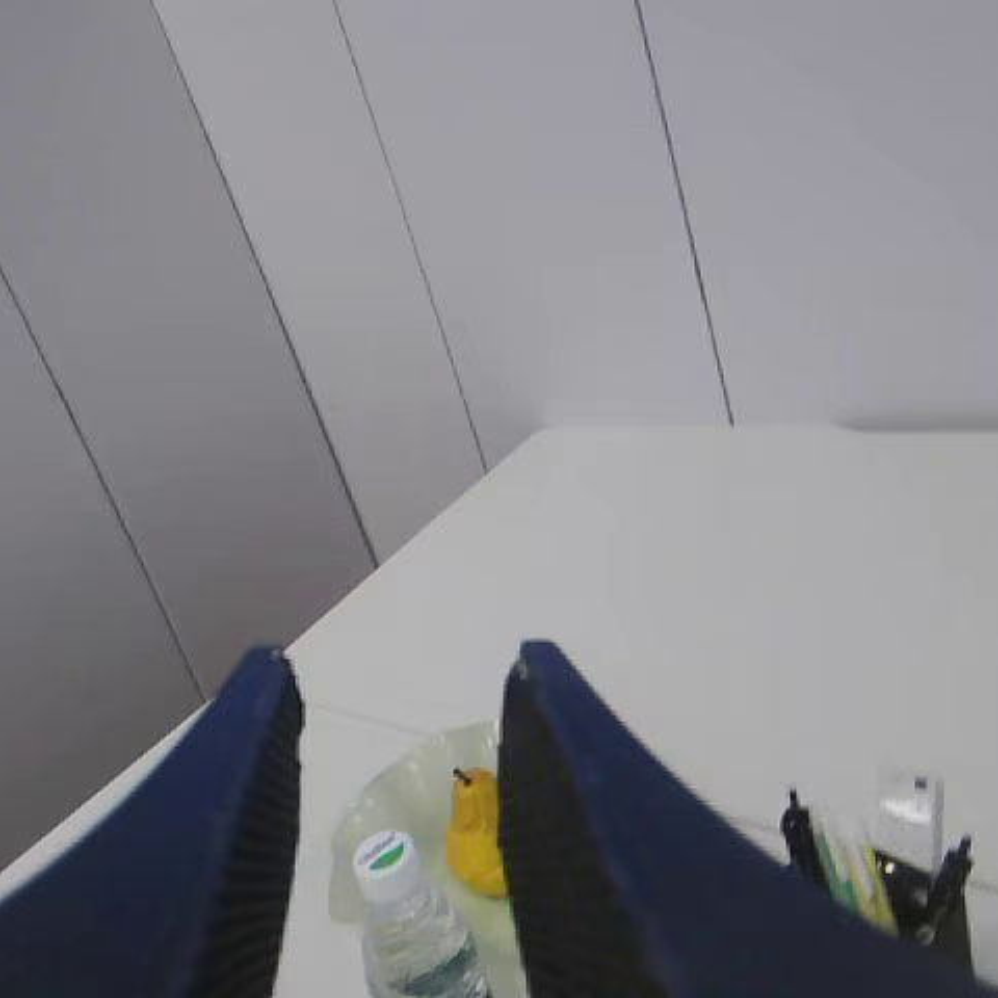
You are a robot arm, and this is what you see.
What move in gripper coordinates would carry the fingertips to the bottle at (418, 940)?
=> Right 1.7 cm / down 35.0 cm / forward 26.0 cm
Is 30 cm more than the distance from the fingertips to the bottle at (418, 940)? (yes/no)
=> No
